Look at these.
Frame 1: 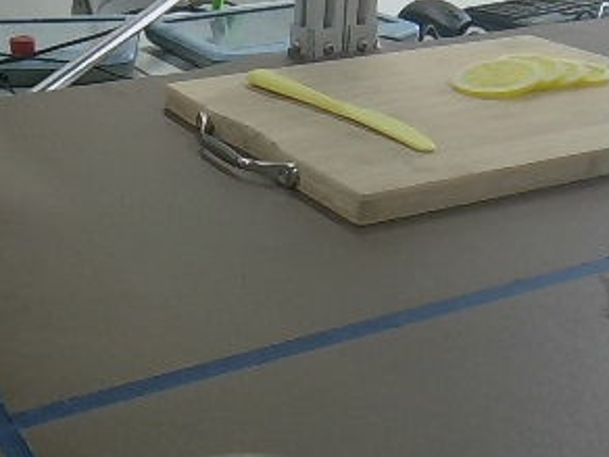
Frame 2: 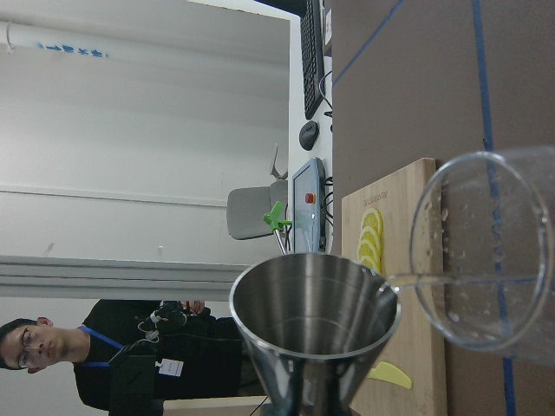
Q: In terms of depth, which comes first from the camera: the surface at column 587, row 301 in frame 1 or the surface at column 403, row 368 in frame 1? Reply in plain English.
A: The surface at column 403, row 368 in frame 1, it seems.
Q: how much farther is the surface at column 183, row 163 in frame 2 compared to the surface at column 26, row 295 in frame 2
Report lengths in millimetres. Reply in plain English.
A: That's about 2065 millimetres.
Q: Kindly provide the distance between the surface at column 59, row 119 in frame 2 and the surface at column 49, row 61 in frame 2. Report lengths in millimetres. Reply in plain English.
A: 386 millimetres or so.
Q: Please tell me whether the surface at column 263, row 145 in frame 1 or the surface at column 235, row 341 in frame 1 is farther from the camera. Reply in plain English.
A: I think the surface at column 263, row 145 in frame 1.
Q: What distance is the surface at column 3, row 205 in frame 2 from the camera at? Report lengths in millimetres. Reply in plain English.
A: 2360 millimetres, roughly.
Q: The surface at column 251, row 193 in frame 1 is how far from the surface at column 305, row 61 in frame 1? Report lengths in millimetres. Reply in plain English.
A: It's about 268 millimetres.
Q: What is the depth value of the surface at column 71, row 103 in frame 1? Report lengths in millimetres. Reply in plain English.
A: Maybe 688 millimetres.
